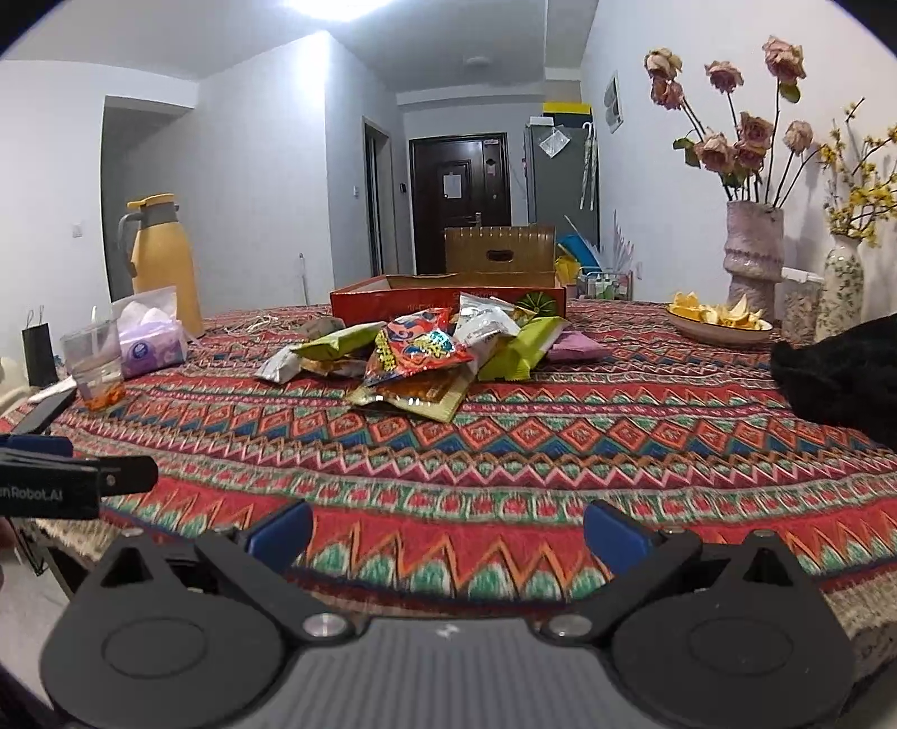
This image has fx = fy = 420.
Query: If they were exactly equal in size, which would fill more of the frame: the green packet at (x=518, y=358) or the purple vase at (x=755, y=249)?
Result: the green packet
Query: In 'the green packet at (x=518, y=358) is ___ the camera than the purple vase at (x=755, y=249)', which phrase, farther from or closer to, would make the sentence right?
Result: closer to
